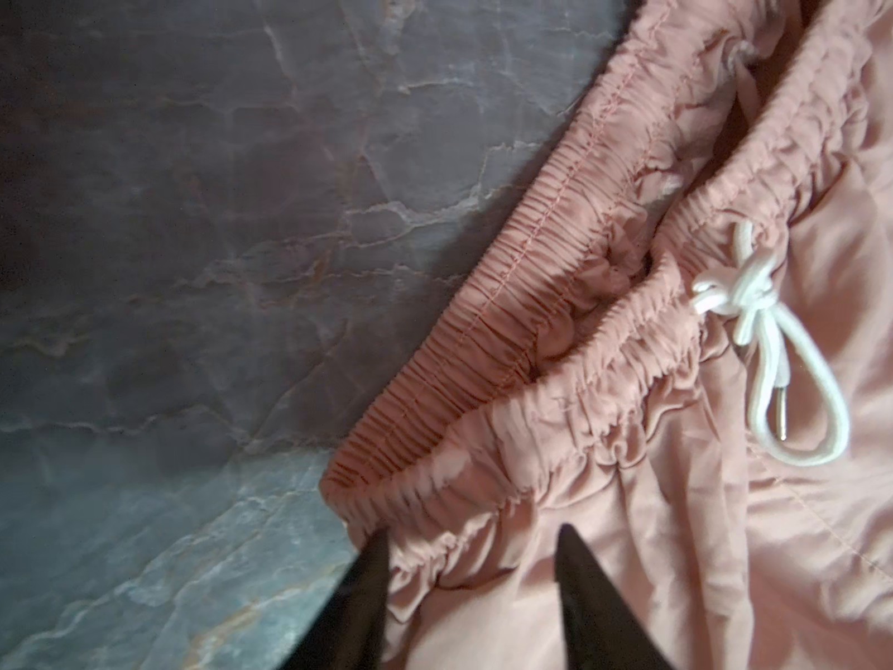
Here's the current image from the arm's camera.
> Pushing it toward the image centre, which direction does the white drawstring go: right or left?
Left.
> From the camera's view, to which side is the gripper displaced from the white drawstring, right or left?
Left.
